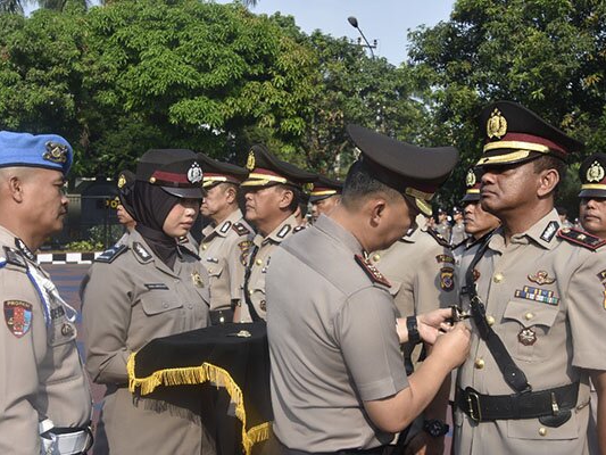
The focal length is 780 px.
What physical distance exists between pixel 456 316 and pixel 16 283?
147 centimetres

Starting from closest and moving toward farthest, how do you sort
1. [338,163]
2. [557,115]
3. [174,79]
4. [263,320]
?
[263,320], [557,115], [174,79], [338,163]

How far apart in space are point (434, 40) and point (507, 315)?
836 inches

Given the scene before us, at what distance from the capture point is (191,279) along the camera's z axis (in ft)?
12.7

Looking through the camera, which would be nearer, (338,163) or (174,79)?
(174,79)

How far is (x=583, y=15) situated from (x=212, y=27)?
1310 centimetres

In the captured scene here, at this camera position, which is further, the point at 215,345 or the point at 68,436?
the point at 215,345

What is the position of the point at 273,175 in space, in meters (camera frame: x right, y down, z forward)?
(-0.21, -0.37, 5.59)

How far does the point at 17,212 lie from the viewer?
8.70 ft

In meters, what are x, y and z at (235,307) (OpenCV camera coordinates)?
(-0.53, 0.64, 6.16)

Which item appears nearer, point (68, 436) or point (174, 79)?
point (68, 436)

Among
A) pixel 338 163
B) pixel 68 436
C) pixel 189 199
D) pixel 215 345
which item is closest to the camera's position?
pixel 68 436

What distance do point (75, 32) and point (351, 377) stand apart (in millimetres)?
27705

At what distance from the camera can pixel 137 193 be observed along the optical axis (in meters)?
3.89

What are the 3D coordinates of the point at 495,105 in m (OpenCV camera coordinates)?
(0.79, -0.50, 3.15)

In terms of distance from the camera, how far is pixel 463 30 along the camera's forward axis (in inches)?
902

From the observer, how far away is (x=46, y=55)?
2631 cm

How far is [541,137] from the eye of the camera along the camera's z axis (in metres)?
2.96

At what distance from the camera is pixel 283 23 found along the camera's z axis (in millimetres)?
33783

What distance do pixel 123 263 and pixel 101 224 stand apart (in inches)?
999

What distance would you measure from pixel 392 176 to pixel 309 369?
64 centimetres

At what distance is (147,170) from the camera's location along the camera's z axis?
3.84m

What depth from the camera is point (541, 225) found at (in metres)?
2.99
